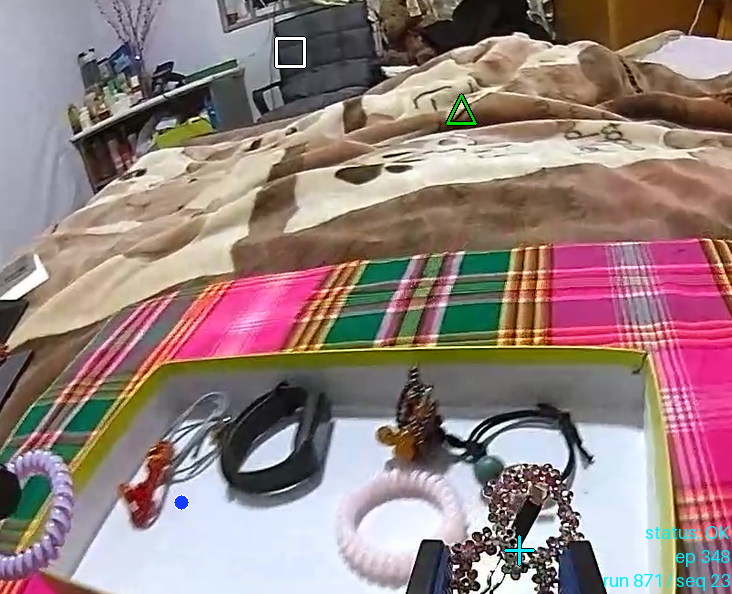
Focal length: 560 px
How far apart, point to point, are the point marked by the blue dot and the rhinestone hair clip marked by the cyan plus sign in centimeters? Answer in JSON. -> {"estimate_cm": 20.1}
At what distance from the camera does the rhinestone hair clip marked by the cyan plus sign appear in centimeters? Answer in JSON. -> {"estimate_cm": 12.2}
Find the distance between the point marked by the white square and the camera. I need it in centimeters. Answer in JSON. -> {"estimate_cm": 245.6}
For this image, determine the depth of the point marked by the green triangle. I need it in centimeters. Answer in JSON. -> {"estimate_cm": 107.9}
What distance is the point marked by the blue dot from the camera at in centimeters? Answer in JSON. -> {"estimate_cm": 26.6}
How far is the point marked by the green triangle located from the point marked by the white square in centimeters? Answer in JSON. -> {"estimate_cm": 168.0}
